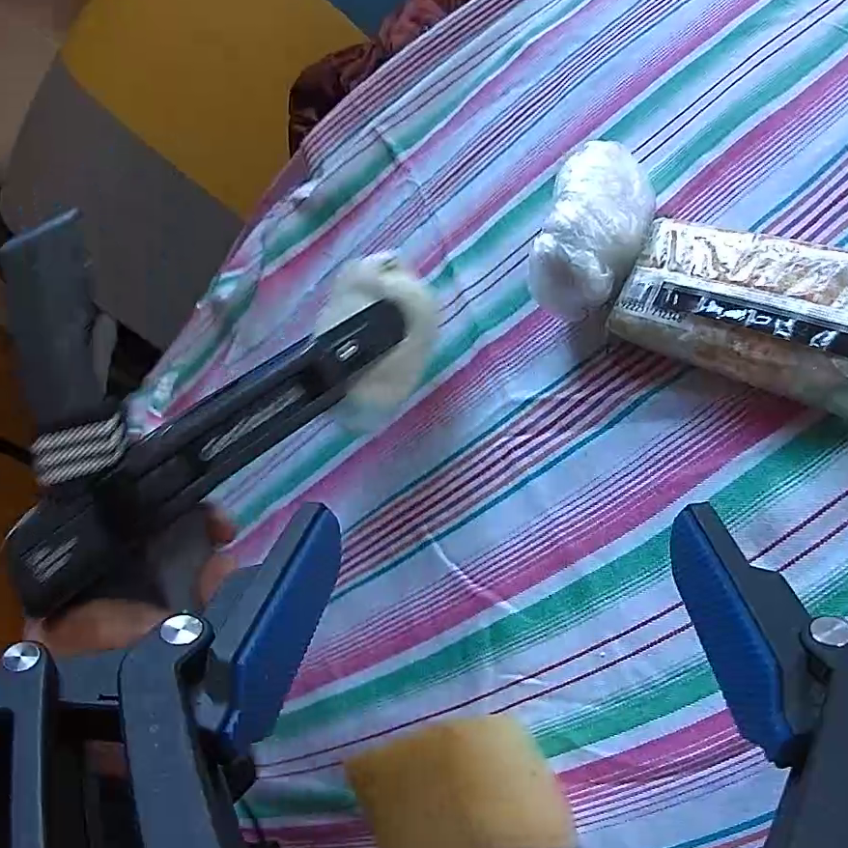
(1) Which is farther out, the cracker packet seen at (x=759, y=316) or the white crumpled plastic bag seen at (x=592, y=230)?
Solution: the white crumpled plastic bag
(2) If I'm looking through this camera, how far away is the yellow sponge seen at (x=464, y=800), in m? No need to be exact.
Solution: 0.14 m
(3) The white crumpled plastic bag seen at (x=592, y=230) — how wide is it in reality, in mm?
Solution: 38 mm
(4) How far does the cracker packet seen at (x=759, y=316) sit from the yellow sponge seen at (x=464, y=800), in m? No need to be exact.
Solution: 0.18 m
